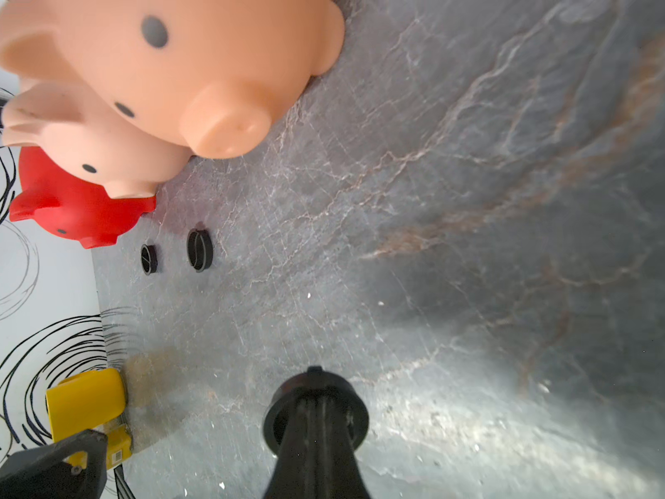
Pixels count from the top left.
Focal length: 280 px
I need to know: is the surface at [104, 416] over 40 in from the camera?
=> Nope
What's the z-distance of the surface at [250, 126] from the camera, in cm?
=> 10.7 cm
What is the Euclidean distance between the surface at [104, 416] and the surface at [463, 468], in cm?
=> 57.5 cm
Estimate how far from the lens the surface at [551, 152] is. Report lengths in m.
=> 0.090 m
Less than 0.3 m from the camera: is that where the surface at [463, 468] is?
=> Yep
